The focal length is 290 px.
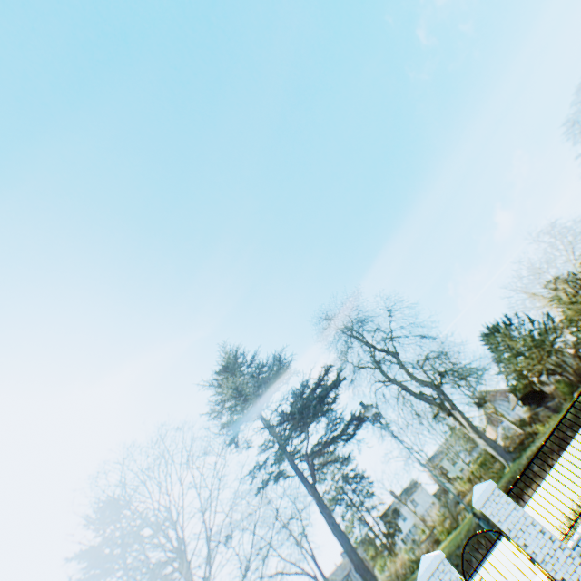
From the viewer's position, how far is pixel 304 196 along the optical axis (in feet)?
220

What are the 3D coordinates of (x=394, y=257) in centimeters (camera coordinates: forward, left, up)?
(6400, -2290, 730)

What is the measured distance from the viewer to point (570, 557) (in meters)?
6.60

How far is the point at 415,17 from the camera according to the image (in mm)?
49562

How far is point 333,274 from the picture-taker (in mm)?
68500

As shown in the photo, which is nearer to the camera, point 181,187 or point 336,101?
point 336,101

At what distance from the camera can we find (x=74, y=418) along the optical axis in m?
57.5

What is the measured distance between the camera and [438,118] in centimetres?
5462

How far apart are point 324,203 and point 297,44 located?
2981cm

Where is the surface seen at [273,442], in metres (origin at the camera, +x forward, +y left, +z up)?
(62.97, 3.64, -32.96)

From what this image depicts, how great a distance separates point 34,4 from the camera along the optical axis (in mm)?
46906

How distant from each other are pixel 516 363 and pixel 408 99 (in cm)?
5320

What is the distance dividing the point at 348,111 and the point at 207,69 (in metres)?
29.0

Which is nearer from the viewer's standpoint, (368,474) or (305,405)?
(368,474)

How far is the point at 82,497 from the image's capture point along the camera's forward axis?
5325 cm

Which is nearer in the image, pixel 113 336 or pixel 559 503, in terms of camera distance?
pixel 559 503

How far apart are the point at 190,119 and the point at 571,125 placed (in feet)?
222

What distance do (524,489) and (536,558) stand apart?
191 ft

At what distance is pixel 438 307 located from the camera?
60.8 metres

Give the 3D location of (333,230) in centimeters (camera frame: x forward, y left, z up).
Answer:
(6719, -997, 1396)

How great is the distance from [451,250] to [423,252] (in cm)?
524
